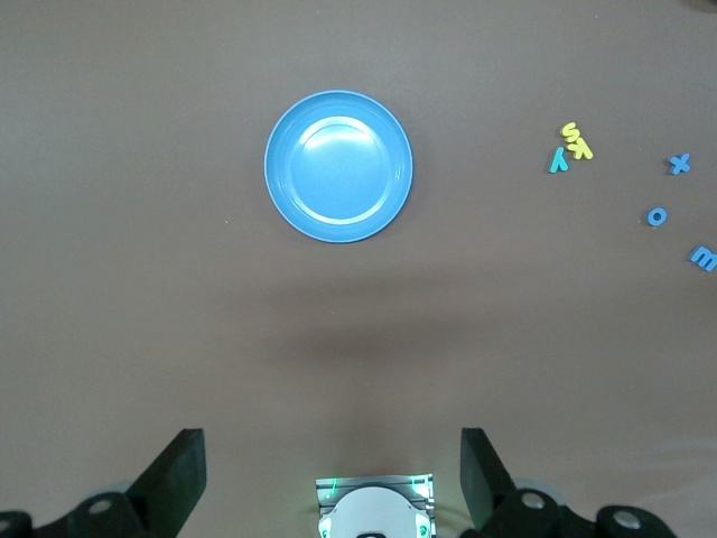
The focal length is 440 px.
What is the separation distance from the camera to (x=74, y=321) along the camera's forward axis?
26.02 inches

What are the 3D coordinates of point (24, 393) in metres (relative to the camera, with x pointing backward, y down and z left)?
(-0.693, 0.193, 0.544)

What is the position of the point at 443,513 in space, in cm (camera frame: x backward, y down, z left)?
(-73.2, 40.7, -13.8)

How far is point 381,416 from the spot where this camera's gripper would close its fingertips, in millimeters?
551

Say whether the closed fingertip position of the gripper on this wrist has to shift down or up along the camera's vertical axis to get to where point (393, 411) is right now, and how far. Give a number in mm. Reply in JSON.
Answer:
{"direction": "down", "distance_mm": 156}

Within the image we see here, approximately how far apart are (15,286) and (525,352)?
0.78m

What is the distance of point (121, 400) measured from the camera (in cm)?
69.3

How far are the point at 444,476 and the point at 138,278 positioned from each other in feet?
1.89

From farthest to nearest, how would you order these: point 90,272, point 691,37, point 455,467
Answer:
point 455,467 > point 90,272 > point 691,37

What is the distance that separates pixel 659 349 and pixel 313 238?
1.795 feet

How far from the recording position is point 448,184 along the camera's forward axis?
0.60 metres

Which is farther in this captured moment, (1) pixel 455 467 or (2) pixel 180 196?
(1) pixel 455 467

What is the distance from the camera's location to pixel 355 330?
65.5 centimetres

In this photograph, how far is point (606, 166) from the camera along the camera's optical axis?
1.937 ft

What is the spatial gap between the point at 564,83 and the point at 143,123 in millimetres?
566

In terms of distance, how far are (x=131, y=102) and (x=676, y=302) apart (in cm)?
82.4

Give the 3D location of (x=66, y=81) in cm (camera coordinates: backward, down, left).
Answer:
(-57.8, -25.9, 39.7)

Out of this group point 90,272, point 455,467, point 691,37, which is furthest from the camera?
point 455,467

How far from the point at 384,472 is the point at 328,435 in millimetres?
114

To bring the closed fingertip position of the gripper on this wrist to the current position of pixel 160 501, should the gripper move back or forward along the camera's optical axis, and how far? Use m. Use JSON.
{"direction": "back", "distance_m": 0.047}

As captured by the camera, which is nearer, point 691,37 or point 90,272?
point 691,37

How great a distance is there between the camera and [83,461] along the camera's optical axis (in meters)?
0.72

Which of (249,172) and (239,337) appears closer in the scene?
(249,172)

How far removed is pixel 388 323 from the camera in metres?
0.65

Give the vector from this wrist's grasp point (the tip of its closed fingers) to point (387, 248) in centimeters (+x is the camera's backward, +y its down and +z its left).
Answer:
(-46.0, -9.9, -4.6)

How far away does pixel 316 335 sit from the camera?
65.8 cm

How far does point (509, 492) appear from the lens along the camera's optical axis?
0.370 ft
